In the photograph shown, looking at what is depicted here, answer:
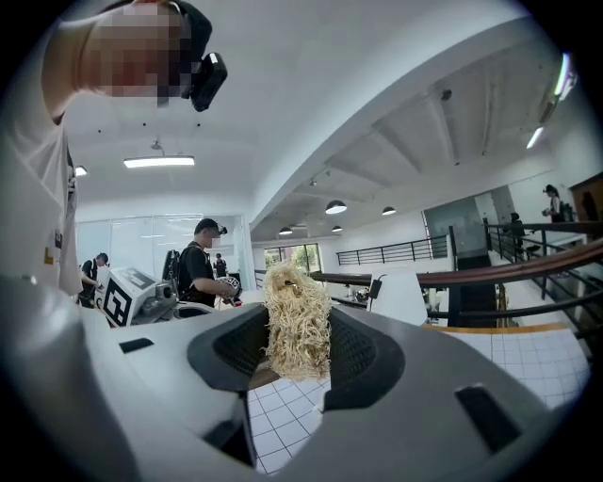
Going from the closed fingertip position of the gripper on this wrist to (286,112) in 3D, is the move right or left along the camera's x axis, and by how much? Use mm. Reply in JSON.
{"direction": "left", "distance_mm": 164}

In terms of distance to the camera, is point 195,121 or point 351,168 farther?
point 351,168

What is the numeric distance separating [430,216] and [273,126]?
19.235 feet

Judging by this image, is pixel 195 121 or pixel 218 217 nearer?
pixel 195 121

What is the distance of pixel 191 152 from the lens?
2327 mm

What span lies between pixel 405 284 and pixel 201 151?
12.082ft

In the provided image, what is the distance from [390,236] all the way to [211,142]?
6761mm

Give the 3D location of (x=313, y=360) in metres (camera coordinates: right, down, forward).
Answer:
(0.010, 0.084, 0.080)

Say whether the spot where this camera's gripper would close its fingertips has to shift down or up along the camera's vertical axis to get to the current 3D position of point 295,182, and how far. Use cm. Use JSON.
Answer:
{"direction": "up", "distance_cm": 78.0}

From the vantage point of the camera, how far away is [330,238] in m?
7.16

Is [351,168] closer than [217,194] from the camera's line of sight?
No

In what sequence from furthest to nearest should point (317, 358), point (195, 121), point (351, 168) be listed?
1. point (351, 168)
2. point (195, 121)
3. point (317, 358)

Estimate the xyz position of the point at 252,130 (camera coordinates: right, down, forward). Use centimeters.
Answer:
(-87.8, -206.4, 230.2)

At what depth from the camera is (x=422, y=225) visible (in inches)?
174.71

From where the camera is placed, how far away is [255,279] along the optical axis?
11.048 feet

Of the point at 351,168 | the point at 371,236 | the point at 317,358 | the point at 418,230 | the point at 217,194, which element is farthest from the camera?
the point at 371,236

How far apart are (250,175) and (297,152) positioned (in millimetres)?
2302

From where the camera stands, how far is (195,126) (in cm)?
185.7

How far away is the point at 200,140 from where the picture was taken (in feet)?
7.11

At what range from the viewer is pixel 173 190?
2.54 meters

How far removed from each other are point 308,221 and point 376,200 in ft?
10.18

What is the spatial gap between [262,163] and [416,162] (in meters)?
4.60

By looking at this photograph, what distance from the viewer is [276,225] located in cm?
599.3

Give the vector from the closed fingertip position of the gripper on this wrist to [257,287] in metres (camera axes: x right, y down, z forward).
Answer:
(-0.996, 1.186, 3.213)

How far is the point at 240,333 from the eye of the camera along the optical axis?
64 millimetres

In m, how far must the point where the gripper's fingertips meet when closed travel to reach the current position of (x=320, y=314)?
0.03

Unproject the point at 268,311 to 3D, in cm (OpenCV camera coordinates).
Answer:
(-2.0, 5.1, 9.0)
